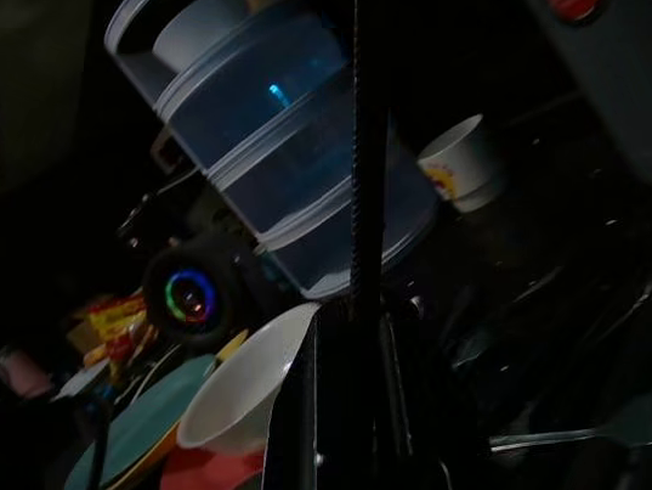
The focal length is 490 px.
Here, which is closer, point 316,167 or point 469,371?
point 469,371

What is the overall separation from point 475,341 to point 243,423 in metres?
0.17

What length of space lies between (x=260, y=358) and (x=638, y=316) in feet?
0.98

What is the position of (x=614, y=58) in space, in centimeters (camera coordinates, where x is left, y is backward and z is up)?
(-18.8, -31.8, 12.1)

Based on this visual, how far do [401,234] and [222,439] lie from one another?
320 mm

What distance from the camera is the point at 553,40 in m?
0.35

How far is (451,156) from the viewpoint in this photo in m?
0.53

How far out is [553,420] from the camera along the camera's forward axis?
247 millimetres

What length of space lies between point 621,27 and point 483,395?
241 millimetres

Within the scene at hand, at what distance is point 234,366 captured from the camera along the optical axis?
1.484 feet

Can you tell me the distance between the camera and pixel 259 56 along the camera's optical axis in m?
0.56

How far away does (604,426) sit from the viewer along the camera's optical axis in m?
0.23

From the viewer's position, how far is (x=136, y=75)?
23.46 inches

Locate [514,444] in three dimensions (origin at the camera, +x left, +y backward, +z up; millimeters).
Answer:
(-95, -250, -100)

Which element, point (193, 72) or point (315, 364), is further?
point (193, 72)

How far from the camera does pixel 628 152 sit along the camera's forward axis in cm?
36.3

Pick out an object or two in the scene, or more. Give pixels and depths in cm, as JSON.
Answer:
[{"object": "rod", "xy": [358, 131], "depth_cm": 7.5}]

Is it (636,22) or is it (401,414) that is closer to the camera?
(401,414)
